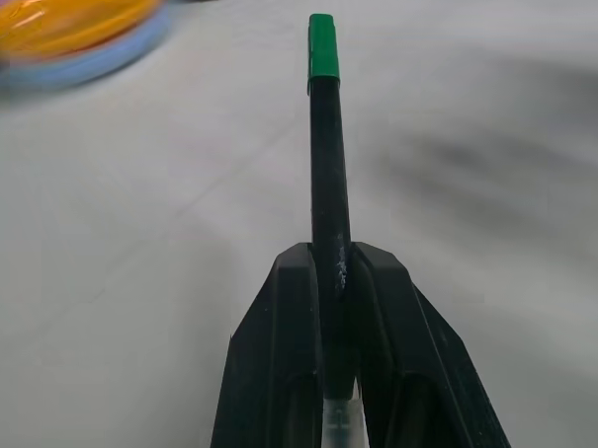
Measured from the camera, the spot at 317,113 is 4.6 inches away.
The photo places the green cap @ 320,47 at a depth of 5.0 inches.
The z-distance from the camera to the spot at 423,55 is 12.4 inches.
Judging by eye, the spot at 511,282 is 7.0 inches from the camera.
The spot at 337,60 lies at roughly 5.0 inches from the camera.
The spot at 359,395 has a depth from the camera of 3.2 inches.
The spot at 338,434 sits 3.2 inches from the camera.
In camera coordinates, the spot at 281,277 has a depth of 2.9 inches.
